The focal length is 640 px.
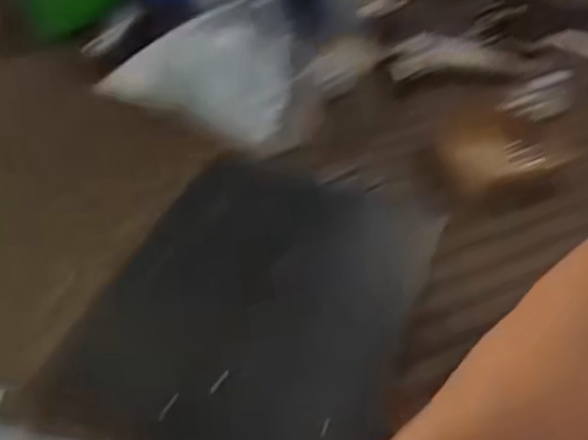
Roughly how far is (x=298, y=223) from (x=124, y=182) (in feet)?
0.783

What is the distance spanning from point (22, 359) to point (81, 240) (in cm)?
25.3

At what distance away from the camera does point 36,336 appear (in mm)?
939

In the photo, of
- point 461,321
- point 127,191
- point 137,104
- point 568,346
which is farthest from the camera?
point 137,104

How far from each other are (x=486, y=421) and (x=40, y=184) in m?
0.618

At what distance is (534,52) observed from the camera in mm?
1121

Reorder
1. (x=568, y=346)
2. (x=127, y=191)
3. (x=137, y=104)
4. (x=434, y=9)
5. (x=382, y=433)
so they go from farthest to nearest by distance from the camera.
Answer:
(x=434, y=9) > (x=137, y=104) > (x=127, y=191) > (x=382, y=433) > (x=568, y=346)

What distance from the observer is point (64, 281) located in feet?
2.923

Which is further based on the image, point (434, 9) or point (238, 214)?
point (434, 9)

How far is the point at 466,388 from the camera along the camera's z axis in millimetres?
366

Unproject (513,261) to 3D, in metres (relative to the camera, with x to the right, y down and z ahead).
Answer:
(0.246, 0.048, 0.731)

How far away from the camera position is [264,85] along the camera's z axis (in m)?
0.904

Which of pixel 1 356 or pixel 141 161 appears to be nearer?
pixel 141 161

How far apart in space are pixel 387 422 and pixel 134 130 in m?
0.516

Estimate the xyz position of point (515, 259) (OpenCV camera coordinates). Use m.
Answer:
(0.250, 0.045, 0.733)

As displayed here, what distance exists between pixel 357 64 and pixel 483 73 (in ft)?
0.746

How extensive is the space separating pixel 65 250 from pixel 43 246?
2.8 cm

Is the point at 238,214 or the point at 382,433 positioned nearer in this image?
the point at 382,433

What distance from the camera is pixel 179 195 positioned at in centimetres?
80.7

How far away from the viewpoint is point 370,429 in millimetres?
559

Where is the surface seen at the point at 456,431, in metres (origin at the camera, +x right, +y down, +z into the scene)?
(0.091, 0.118, 0.356)

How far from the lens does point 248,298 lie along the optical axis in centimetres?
91.8

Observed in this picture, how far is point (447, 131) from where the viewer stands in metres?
0.923
